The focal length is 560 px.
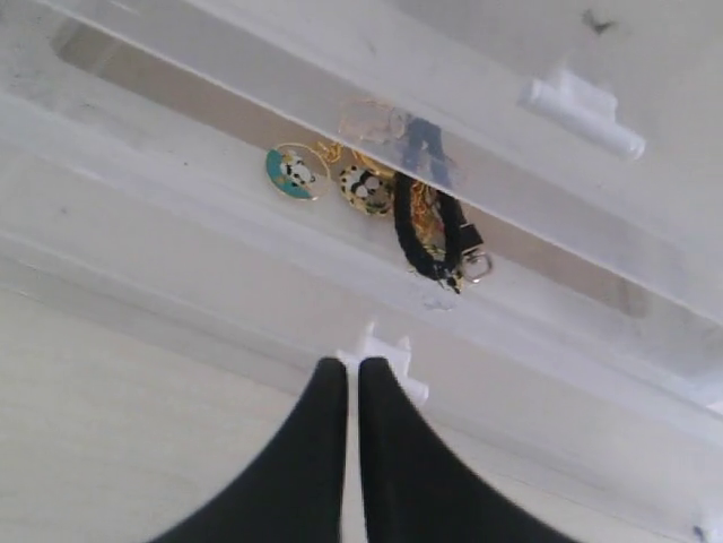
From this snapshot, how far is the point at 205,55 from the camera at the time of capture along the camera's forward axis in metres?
0.14

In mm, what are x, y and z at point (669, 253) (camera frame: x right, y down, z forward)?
(97, 1, 176)

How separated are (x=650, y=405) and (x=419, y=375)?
12.2 cm

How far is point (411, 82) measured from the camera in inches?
5.48

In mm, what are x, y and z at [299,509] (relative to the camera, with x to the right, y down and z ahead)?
(-7, 31, 66)

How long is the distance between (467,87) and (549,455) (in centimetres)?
14.9

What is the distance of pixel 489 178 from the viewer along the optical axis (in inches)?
6.24

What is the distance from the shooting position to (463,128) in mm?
147

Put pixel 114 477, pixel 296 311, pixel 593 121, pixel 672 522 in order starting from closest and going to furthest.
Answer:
1. pixel 593 121
2. pixel 114 477
3. pixel 296 311
4. pixel 672 522

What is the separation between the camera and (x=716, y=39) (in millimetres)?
120

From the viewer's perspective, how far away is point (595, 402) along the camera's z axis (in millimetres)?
240

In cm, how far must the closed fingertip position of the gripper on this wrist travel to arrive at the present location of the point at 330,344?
7.6

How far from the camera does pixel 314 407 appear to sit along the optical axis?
0.308ft

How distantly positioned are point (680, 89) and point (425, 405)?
0.417ft

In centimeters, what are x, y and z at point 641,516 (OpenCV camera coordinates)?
(11.1, 10.6, 22.2)

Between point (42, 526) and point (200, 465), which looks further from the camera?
point (200, 465)

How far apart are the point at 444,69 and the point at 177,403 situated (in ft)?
0.39

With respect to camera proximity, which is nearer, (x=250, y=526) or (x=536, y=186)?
(x=250, y=526)

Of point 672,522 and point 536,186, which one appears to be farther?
point 672,522

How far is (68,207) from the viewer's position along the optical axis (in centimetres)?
17.8

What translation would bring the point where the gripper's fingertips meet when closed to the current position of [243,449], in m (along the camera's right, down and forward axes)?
(-0.034, 0.027, 0.045)

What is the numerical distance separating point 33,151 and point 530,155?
0.15 meters

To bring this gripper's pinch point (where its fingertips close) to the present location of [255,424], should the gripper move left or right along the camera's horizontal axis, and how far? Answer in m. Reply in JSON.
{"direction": "left", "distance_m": 0.031}

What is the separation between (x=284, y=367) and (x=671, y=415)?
0.19 m

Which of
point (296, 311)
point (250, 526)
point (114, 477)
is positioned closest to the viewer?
point (250, 526)

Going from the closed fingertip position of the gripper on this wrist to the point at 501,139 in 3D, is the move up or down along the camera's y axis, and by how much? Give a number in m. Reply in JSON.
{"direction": "up", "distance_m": 0.061}

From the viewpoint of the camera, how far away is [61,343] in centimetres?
15.8
